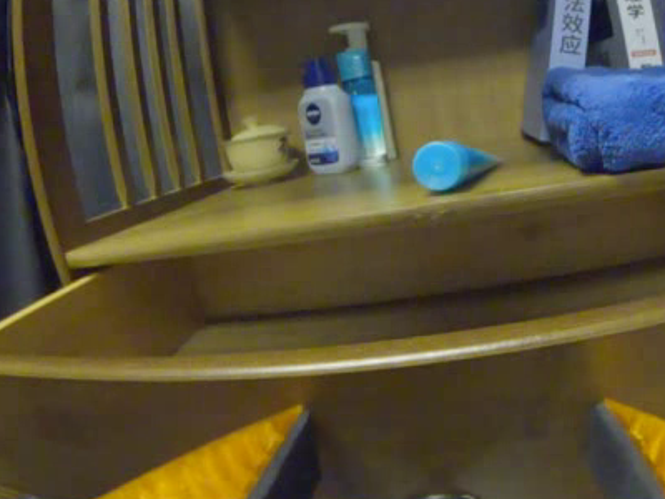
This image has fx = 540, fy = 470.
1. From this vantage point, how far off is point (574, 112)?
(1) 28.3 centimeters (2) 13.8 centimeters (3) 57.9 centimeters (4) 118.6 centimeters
(1) 28.3 centimeters
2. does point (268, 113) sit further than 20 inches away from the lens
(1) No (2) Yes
(2) Yes
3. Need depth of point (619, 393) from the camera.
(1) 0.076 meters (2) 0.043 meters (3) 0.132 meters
(3) 0.132 meters
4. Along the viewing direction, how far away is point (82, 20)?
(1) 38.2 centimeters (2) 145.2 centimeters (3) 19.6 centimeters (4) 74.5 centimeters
(4) 74.5 centimeters
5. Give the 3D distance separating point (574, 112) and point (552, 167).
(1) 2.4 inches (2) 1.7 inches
(1) 2.4 inches
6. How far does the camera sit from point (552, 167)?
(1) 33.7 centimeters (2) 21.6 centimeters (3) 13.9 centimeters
(1) 33.7 centimeters
